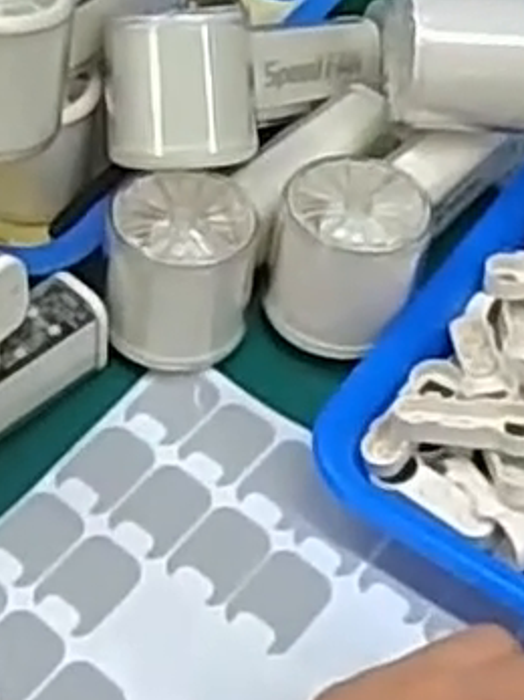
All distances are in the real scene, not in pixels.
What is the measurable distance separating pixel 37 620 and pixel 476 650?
0.15 metres

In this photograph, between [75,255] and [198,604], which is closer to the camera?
[198,604]

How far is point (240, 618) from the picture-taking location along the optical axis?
0.42 m

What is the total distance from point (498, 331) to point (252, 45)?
0.483ft

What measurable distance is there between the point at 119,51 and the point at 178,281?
92 mm

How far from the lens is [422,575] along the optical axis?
426 mm

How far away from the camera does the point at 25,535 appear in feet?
1.43

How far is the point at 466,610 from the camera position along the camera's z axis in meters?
0.42

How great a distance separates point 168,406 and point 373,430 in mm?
79

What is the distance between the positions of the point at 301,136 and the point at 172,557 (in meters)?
0.18

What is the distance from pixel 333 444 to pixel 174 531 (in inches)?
2.48

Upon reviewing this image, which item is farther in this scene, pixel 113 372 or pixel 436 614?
pixel 113 372

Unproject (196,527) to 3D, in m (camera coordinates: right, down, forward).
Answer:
(-0.023, 0.061, 0.439)

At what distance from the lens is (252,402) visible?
472 mm

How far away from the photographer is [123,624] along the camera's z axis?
1.367 ft

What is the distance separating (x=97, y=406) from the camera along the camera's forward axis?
470mm

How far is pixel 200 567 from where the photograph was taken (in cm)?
43.0

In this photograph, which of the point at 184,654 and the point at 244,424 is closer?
the point at 184,654

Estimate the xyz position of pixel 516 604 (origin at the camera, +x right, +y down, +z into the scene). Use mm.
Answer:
(81, 81, 415)

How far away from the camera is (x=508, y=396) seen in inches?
17.60

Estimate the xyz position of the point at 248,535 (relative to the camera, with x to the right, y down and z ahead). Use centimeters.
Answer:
(-0.5, 6.4, 43.8)
